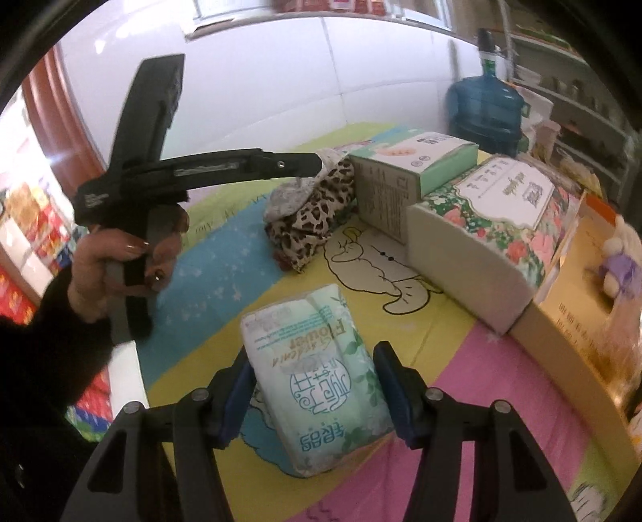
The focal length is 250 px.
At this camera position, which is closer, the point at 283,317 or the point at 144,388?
the point at 283,317

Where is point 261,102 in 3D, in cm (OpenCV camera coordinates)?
(-9.6, -30.1, 32.8)

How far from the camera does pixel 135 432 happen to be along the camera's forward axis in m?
0.049

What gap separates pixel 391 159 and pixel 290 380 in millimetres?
144

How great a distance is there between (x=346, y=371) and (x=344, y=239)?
127 mm

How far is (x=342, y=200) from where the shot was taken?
6.93 inches

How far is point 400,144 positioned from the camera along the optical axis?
0.515 ft

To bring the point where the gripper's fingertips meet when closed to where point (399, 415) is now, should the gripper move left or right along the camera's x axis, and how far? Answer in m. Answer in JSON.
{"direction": "right", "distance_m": 0.028}

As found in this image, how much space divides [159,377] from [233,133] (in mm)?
365

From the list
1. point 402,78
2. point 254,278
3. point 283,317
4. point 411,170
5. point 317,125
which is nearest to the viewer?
point 283,317

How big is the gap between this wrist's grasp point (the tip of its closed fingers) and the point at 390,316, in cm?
4.9

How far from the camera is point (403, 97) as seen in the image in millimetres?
497

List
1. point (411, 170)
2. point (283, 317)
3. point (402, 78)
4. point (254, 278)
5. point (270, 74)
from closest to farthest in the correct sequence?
point (283, 317)
point (411, 170)
point (254, 278)
point (270, 74)
point (402, 78)

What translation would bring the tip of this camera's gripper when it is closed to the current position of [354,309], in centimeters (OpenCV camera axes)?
(2.3, -1.8, 2.7)

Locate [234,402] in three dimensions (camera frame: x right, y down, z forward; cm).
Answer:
(-2.9, 4.3, 7.7)

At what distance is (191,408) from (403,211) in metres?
0.163

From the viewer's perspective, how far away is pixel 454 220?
0.354ft

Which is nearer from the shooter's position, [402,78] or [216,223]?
[216,223]

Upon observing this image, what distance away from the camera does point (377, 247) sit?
185 mm

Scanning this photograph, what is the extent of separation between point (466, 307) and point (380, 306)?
0.186 feet

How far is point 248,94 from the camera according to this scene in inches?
12.11

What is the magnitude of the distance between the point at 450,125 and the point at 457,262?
0.903 metres

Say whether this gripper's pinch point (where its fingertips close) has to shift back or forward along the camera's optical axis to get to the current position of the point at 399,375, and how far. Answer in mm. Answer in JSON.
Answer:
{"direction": "back", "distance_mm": 44}

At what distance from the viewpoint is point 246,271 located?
0.205m

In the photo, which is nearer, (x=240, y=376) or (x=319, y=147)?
(x=240, y=376)

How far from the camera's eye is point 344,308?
11.1 centimetres

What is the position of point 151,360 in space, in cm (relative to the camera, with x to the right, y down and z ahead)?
(-13.9, 6.7, 16.3)
